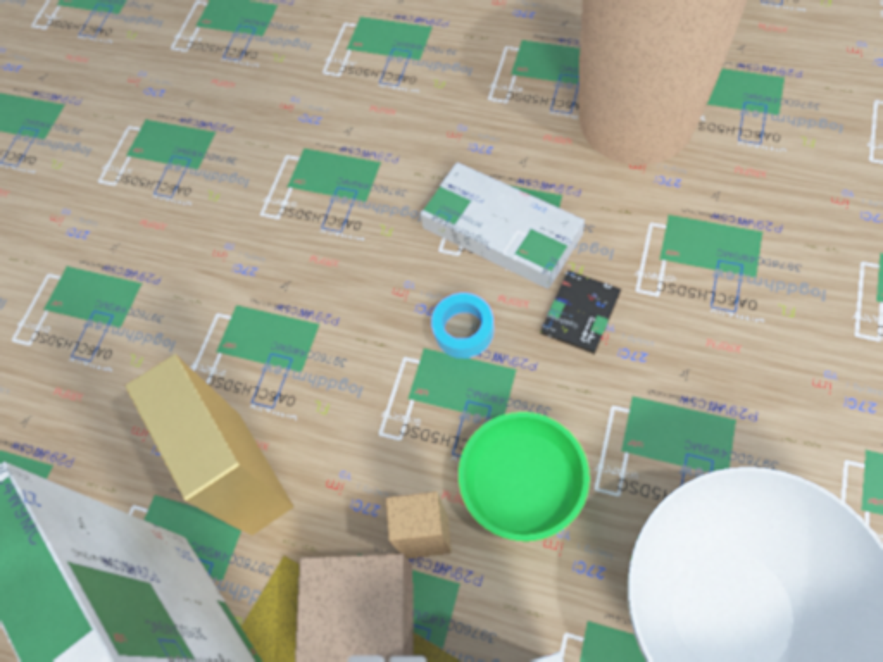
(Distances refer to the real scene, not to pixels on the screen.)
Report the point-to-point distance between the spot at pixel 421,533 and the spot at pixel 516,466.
4.5 inches
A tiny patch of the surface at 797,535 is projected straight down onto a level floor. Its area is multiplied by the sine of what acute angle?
32°
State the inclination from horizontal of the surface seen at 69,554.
90°
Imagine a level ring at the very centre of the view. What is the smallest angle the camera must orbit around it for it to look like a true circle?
25°
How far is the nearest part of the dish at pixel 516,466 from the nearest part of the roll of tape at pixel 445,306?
2.5 inches
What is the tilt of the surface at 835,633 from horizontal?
54°
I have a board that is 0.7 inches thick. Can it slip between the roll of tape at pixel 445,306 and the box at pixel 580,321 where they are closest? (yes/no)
yes
